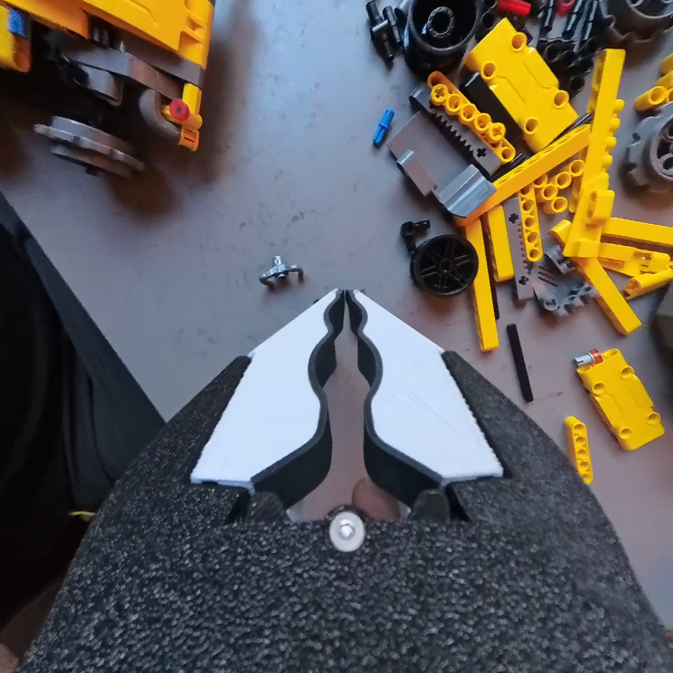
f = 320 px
How far away does the point at <306, 441> sit from the point where this was shot in inches? Roughly is fine. Leave out the unit.

3

I need to know which of the point at <30, 210> and the point at <435, 149> is farther from the camera.

point at <30, 210>

In this picture, how far from the camera is the point at <529, 101> in inches? Roughly is fine. Leave out the unit.

6

Checking: how far is the point at <245, 275> from my camera right now in inches? Roughly is fine. Leave out the unit.

7

How far away from the viewer does the point at <630, 362> sit in inches? Roughly is fine. Leave out the unit.

7

